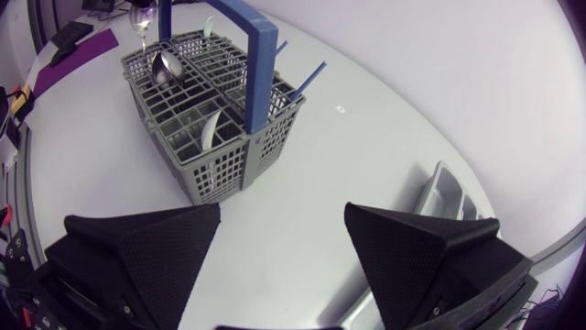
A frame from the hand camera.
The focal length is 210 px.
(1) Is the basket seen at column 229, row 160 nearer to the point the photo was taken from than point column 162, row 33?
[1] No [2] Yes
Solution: 2
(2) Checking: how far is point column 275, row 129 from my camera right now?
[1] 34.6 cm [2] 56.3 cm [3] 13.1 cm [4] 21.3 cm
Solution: 4
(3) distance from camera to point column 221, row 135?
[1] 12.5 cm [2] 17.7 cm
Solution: 2
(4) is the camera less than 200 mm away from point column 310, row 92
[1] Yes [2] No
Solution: 2
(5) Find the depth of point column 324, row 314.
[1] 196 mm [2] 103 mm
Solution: 1
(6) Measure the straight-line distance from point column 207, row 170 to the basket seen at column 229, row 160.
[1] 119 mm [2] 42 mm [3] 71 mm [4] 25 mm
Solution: 4
